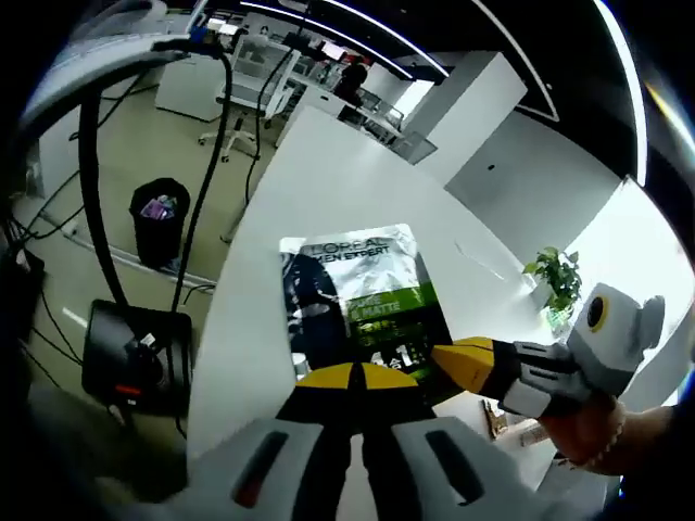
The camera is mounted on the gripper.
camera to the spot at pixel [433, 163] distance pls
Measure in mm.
2683 millimetres
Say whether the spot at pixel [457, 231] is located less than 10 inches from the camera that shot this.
no
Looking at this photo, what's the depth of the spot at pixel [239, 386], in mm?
104 millimetres
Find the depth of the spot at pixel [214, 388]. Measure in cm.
9.5 centimetres
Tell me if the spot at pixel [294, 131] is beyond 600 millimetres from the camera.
no
